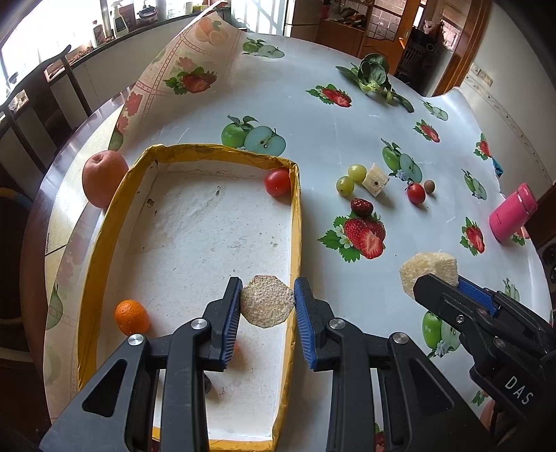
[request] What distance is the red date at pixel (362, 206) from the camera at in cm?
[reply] ~24.2 cm
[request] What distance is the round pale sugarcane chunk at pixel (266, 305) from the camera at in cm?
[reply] ~10.9 cm
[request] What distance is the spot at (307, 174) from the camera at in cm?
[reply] ~27.3 cm
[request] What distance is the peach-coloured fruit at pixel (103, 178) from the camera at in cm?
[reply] ~18.9 cm
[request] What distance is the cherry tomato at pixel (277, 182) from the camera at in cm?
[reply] ~23.0 cm
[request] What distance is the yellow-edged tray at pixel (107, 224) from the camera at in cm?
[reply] ~17.0 cm
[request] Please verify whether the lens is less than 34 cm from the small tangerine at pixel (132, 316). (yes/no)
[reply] Yes
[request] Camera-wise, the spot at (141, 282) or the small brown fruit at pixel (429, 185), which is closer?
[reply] The spot at (141, 282)
